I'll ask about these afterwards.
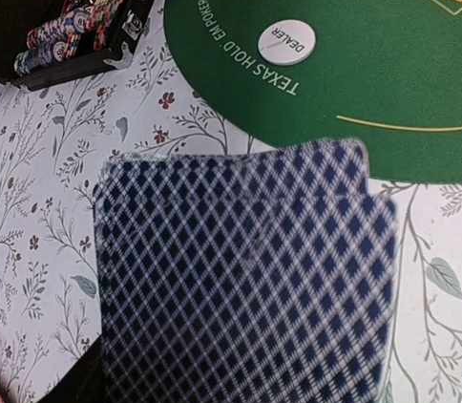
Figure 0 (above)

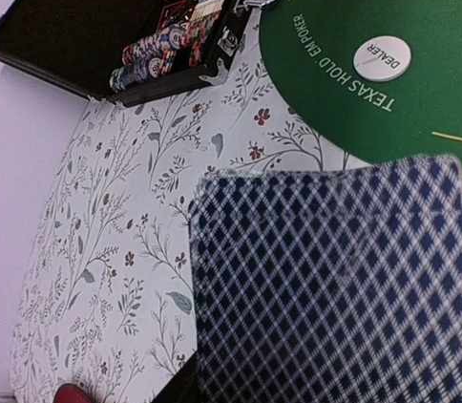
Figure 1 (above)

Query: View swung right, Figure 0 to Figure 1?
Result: No
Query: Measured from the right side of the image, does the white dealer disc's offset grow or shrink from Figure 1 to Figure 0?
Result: Grow
